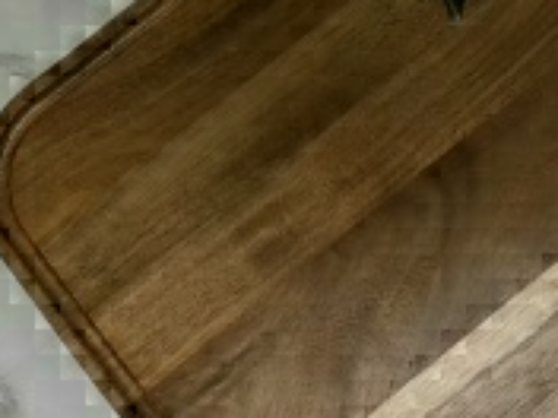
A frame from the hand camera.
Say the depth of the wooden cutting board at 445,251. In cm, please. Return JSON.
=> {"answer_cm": 45.4}
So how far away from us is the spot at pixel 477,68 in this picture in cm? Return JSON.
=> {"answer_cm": 46.4}
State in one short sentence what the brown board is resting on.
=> The brown board is on a pale grey and white surface.
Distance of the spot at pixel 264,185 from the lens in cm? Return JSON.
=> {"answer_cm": 47.1}
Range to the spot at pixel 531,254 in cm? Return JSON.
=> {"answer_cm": 44.9}
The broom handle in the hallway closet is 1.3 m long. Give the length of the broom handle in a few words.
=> 1.3 m
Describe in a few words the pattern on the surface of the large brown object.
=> Striped wood grain
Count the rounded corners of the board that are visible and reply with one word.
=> One
